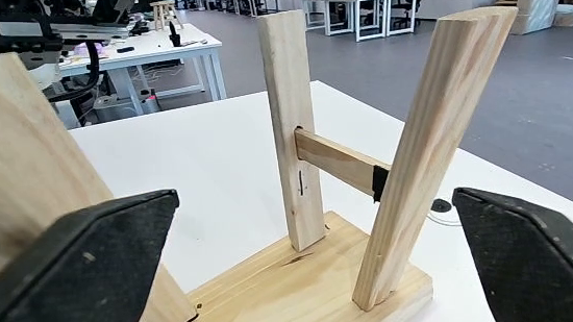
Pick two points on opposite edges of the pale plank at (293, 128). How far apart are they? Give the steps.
Real size ≈ 20.5 cm
Endpoints: (280, 13), (307, 247)
Apparent size = √((307 - 280)² + (247 - 13)²) = 236 px
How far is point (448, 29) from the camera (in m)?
0.12
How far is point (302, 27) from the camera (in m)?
0.23
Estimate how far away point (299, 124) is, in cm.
25.9
